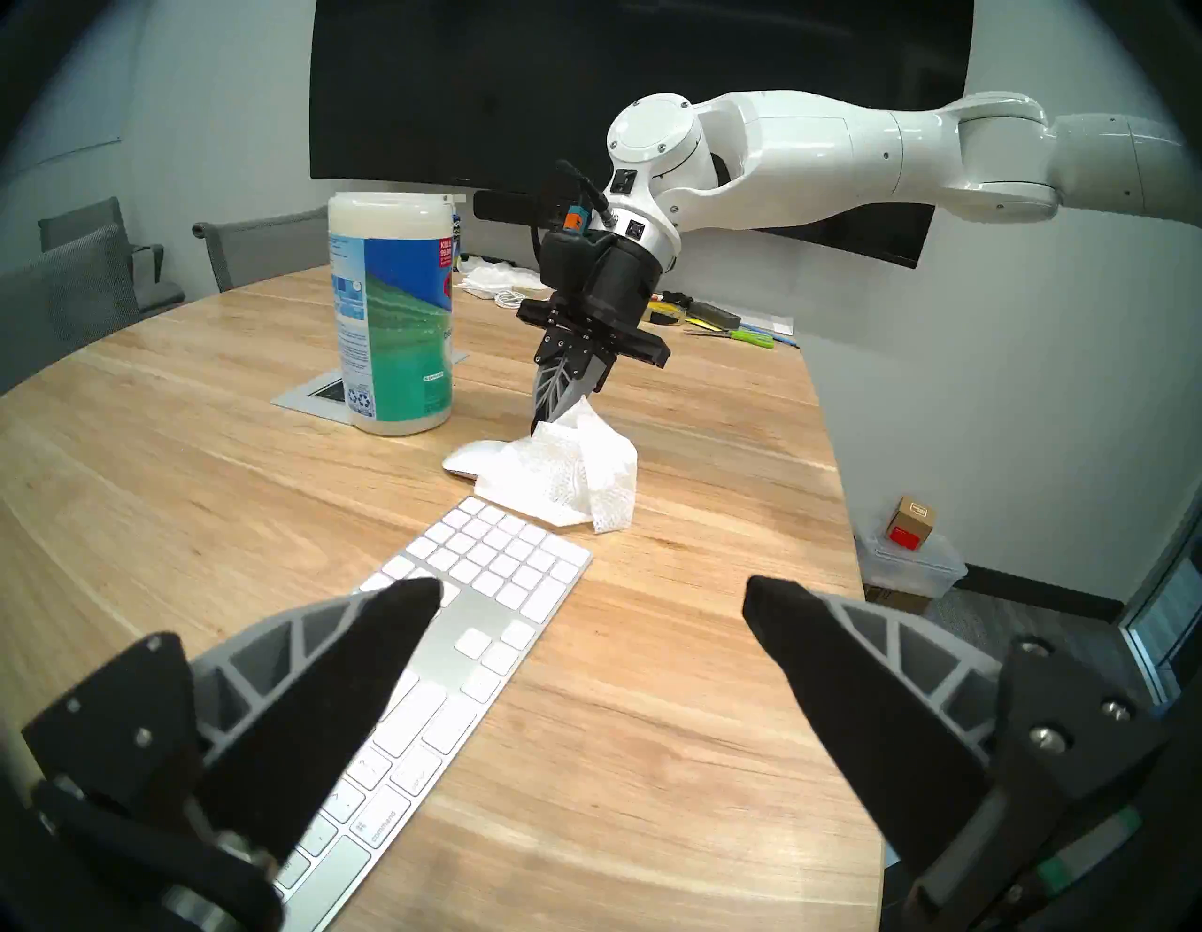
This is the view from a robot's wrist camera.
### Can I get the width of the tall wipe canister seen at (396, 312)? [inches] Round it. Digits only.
4

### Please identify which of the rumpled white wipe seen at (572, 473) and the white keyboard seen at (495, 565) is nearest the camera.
white keyboard

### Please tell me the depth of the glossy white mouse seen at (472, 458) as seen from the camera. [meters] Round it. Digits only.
0.40

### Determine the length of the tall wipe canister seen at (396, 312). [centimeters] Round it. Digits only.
22

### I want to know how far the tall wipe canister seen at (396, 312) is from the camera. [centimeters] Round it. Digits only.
38

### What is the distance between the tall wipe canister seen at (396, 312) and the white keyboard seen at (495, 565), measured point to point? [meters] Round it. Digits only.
0.23

